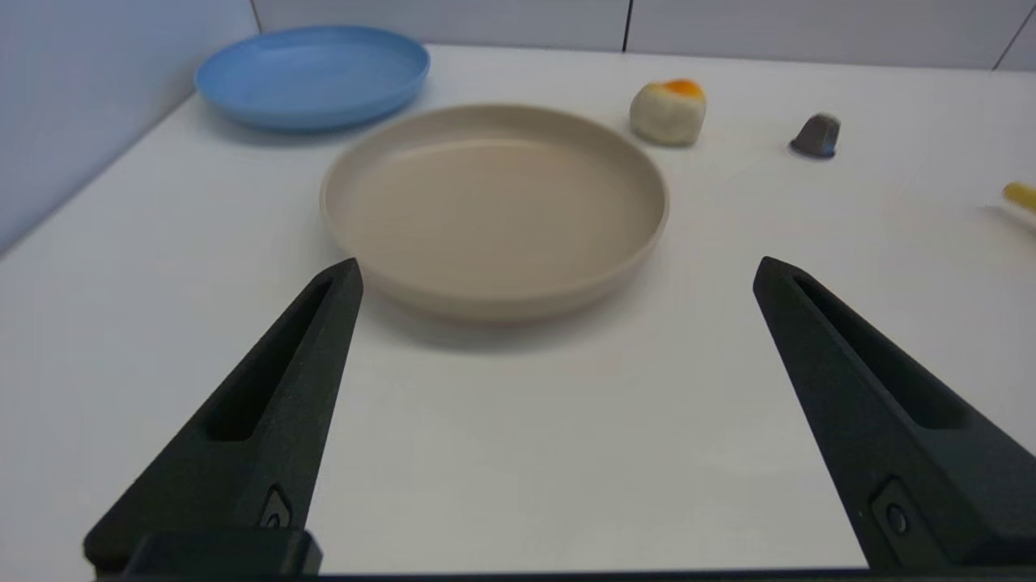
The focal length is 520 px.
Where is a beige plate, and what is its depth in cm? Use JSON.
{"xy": [494, 207], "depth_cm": 34.9}
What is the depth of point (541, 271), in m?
0.30
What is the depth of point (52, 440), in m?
0.23
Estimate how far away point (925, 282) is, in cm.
31.2
